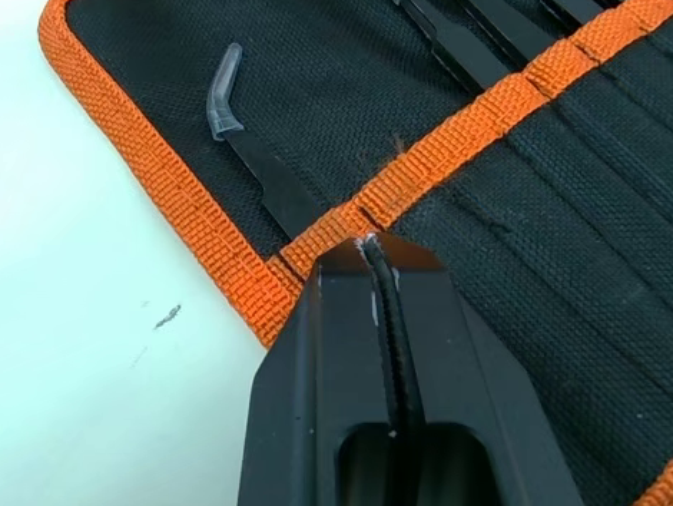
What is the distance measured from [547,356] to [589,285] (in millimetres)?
16

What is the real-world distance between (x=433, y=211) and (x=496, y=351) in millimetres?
47

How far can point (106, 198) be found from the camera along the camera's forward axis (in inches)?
4.47

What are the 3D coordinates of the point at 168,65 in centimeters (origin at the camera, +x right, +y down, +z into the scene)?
(-3.9, -4.4, 12.5)

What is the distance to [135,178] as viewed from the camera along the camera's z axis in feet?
0.371

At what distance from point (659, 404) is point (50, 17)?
14.9 centimetres

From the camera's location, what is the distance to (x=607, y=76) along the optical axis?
0.407 feet

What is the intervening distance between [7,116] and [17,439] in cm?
7.1

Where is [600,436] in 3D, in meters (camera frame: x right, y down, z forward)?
(0.042, 0.029, 0.091)

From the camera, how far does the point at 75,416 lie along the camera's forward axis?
0.102 meters

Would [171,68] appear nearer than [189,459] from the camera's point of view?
No

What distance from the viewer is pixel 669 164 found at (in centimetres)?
11.2

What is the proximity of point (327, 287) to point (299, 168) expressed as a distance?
4.8 cm

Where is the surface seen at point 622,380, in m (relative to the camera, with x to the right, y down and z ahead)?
(0.047, 0.021, 0.094)

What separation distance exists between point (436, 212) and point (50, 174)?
0.270 ft

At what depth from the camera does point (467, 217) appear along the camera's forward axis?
109 mm

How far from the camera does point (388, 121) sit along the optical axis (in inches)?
4.71

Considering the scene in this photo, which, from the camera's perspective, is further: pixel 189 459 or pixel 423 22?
pixel 423 22

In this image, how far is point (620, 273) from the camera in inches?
4.08

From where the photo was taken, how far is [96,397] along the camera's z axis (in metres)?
0.103

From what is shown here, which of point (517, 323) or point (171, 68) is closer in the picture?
point (517, 323)
